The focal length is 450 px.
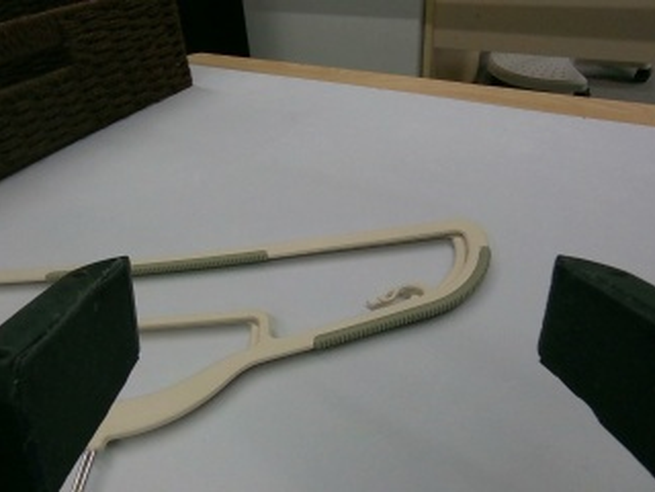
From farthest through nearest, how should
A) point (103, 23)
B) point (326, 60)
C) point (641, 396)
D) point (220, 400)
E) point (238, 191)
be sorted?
point (326, 60), point (103, 23), point (238, 191), point (220, 400), point (641, 396)

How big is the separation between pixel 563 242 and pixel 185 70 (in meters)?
0.47

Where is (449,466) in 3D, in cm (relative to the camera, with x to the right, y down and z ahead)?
(4.9, 8.8, 18.1)

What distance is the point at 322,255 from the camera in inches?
11.27

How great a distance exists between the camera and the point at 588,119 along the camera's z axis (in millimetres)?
392

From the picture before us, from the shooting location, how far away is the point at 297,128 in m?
0.43

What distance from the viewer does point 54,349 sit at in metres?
0.06

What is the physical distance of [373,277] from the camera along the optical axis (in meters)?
0.27

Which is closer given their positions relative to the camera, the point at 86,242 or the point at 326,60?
the point at 86,242

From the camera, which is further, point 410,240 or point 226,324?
point 410,240

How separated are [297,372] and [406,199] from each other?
159 mm

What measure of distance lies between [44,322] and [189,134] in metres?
0.41

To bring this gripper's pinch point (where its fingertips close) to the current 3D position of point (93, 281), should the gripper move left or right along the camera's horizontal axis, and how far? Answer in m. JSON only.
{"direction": "left", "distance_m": 0.042}

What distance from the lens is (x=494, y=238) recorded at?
0.29m

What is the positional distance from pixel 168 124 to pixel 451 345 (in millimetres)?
384

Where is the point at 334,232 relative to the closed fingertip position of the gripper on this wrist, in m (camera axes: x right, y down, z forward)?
(0.003, -0.015, 0.191)

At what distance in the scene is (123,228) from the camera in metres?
0.33

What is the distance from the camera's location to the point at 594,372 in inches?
3.41

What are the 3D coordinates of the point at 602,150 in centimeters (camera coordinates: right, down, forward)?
(21.0, -7.3, 35.3)

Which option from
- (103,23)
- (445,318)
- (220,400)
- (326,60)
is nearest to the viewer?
(220,400)

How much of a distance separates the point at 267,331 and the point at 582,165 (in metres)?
0.26

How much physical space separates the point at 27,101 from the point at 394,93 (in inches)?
14.16

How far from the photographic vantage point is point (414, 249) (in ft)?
0.93

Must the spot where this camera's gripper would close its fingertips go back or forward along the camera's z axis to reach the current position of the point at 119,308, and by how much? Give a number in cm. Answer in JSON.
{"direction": "back", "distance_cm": 3.2}

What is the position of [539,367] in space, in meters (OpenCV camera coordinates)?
(0.098, 0.057, 0.213)

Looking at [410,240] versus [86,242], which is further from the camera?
[86,242]

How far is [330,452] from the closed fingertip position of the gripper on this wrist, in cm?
11.1
